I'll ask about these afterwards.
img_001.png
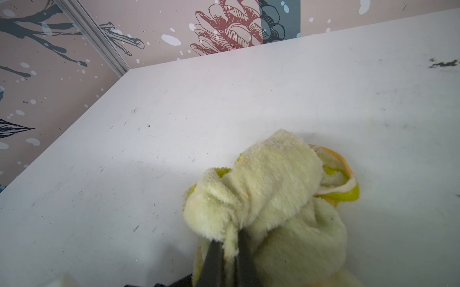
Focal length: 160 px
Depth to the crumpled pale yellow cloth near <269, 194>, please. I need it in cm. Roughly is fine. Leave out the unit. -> 9
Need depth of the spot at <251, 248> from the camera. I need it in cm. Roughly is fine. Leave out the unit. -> 9
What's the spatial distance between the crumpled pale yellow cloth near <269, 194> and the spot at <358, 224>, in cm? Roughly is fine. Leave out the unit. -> 11
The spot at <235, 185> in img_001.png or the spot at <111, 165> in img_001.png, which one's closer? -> spot at <235, 185> in img_001.png
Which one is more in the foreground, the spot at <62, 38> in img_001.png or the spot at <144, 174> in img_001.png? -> spot at <144, 174> in img_001.png
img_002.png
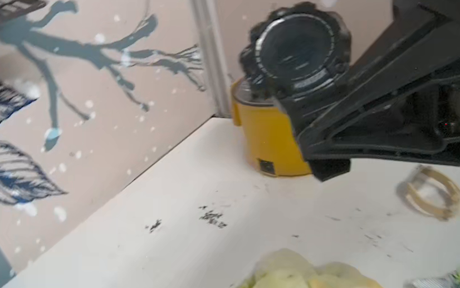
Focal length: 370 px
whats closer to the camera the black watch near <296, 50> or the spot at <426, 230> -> black watch near <296, 50>
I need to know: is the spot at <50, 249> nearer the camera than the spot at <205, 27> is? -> yes
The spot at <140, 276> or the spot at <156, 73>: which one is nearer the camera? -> spot at <140, 276>
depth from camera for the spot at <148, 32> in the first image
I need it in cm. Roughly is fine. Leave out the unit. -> 50
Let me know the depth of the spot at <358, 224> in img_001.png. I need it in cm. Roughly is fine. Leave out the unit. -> 14
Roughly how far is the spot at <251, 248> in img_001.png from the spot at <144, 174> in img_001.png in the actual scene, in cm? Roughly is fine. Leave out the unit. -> 22
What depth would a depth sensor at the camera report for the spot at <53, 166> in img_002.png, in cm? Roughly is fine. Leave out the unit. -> 61
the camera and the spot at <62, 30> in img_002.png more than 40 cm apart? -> yes
